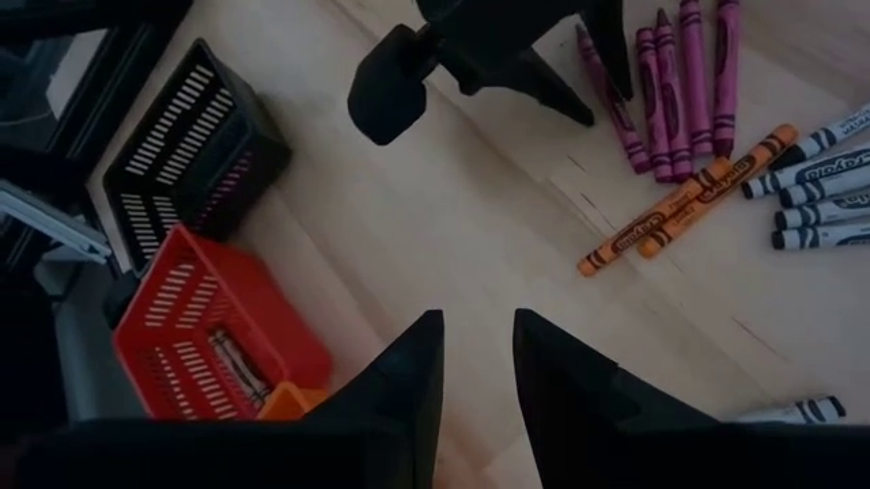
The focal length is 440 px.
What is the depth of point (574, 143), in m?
0.243
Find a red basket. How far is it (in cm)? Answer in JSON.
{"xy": [207, 290], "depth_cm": 35.0}
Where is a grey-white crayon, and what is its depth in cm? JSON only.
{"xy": [823, 167], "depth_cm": 18.6}
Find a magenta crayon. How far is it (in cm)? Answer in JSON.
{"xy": [630, 137], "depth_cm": 22.4}
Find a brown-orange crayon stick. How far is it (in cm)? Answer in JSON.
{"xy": [780, 140], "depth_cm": 19.3}
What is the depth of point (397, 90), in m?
0.200
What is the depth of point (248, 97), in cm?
32.5
